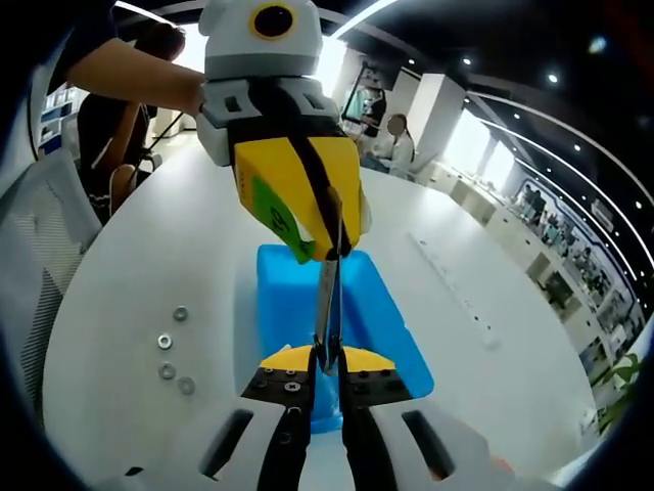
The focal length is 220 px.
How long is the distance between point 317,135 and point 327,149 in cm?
1.1

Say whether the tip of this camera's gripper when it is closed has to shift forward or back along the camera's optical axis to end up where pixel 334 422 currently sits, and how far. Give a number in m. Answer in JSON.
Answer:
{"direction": "back", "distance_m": 0.025}

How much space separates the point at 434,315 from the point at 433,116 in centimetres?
415.2

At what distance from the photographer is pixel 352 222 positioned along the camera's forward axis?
76 millimetres

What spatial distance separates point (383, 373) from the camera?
7.9cm

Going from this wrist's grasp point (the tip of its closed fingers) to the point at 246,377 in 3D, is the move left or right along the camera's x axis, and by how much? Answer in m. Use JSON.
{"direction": "left", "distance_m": 0.072}

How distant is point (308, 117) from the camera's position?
0.092 m

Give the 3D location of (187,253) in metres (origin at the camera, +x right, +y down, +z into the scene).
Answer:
(-0.176, 0.003, 0.229)

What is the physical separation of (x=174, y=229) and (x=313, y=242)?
0.923 feet

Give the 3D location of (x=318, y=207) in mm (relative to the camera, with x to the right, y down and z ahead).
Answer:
(-4, -15, 73)

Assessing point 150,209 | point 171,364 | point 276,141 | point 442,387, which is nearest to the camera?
point 276,141

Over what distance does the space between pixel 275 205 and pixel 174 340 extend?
0.561 feet

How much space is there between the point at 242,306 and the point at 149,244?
16.2cm

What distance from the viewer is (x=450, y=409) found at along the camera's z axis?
0.525 ft

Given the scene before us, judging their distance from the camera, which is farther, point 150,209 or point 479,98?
point 479,98

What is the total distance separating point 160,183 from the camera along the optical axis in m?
0.328

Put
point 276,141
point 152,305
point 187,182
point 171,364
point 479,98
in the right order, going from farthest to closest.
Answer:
1. point 479,98
2. point 187,182
3. point 152,305
4. point 171,364
5. point 276,141

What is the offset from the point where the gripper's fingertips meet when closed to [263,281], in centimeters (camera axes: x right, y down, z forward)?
(-6.0, -3.6, 5.2)

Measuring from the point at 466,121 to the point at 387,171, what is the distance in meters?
3.134

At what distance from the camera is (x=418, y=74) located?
306.5 cm

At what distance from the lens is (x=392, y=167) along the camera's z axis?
6.858 feet

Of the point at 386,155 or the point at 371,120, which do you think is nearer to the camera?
the point at 371,120

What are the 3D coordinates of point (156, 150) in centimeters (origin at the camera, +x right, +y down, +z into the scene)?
(-245.8, -142.6, 211.6)

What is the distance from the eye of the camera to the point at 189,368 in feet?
0.439

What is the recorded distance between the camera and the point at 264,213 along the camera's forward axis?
7.9 cm

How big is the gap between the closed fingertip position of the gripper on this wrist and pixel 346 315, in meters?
0.109

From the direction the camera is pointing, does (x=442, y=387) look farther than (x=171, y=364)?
Yes
